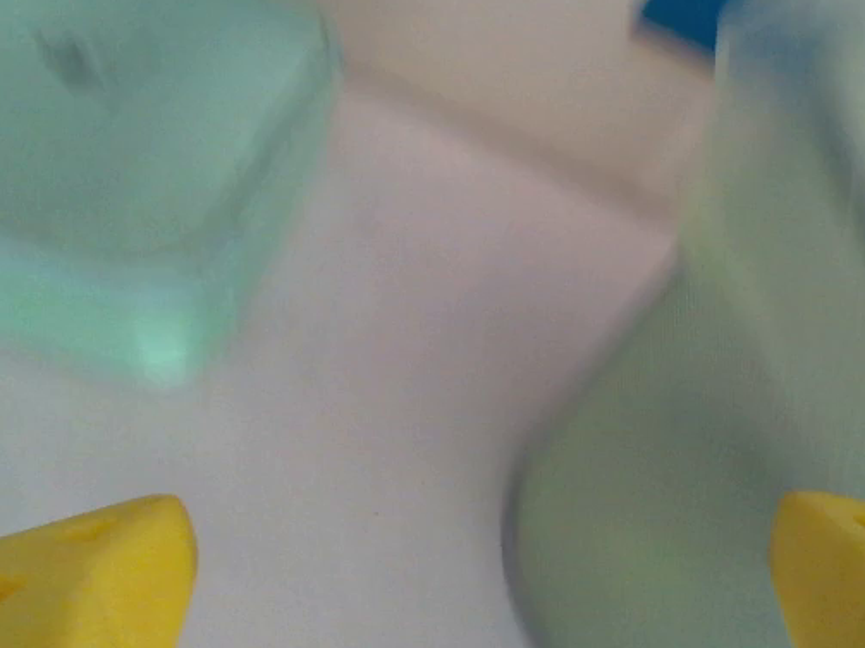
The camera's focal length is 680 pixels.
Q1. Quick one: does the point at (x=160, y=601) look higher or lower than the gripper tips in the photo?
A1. In the photo, the point at (x=160, y=601) appears lower than the gripper tips.

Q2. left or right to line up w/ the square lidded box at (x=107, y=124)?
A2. Going by the photo, left.

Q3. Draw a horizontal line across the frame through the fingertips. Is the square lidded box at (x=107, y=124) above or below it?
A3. In the frame, the square lidded box at (x=107, y=124) is above the fingertips.

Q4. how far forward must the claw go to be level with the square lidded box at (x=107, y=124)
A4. Around 252 mm forward.

